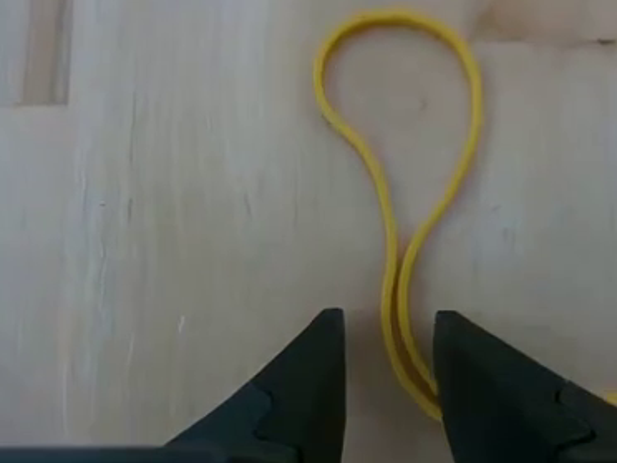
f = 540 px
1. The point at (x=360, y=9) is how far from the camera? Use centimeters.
10
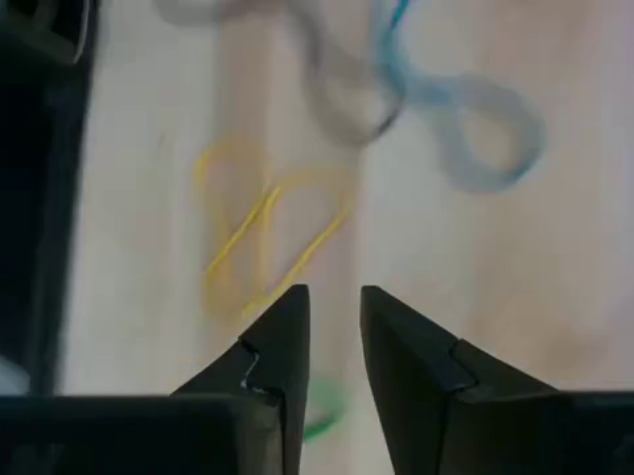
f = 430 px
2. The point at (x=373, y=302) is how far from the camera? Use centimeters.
10
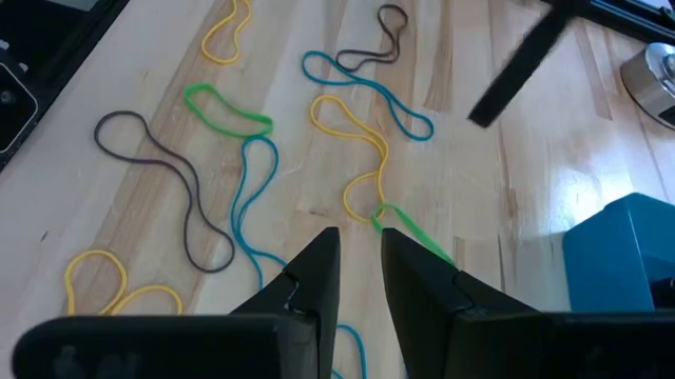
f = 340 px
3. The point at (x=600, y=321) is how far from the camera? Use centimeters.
4
